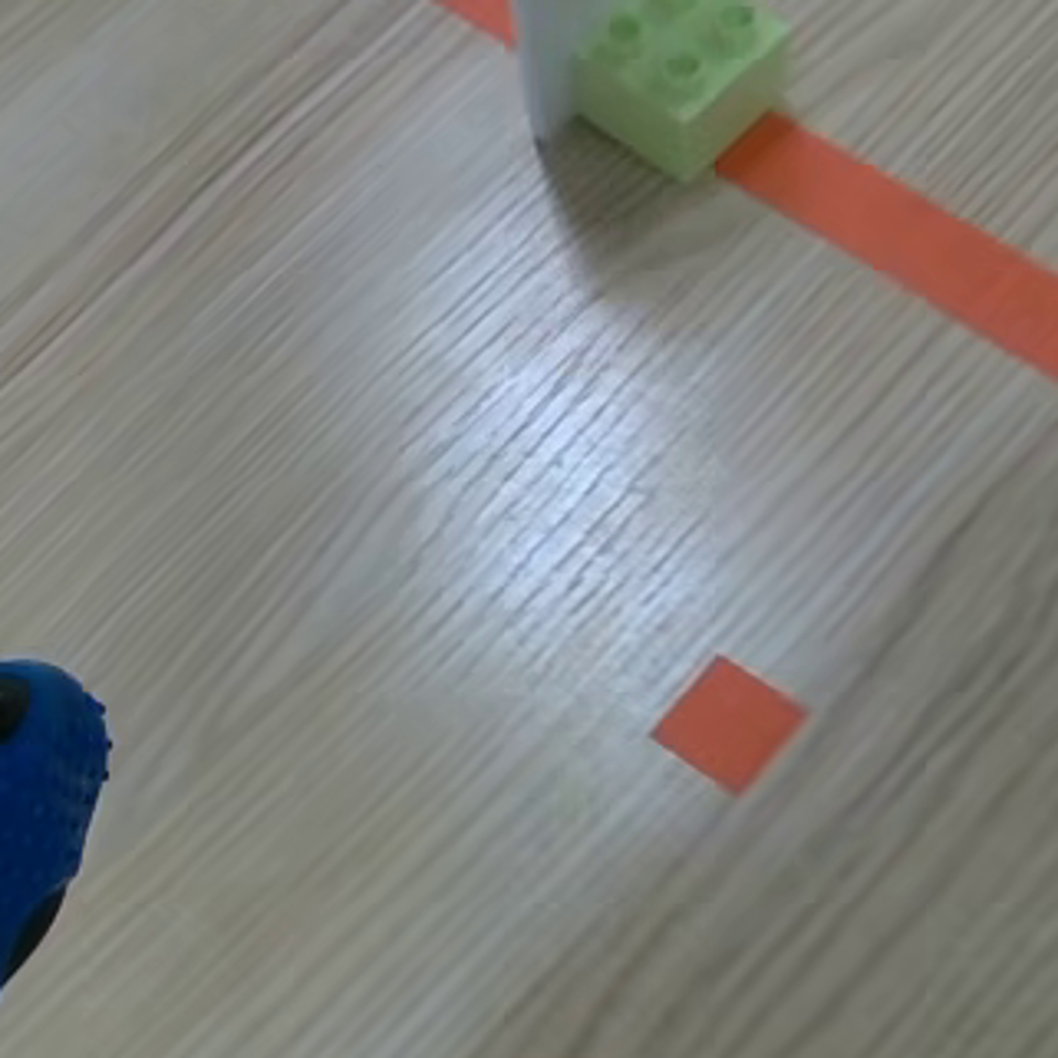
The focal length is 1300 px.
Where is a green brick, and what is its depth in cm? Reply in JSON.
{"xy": [683, 64], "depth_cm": 25.6}
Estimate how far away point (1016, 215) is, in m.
0.255
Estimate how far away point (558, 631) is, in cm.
24.1
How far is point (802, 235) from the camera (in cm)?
26.3
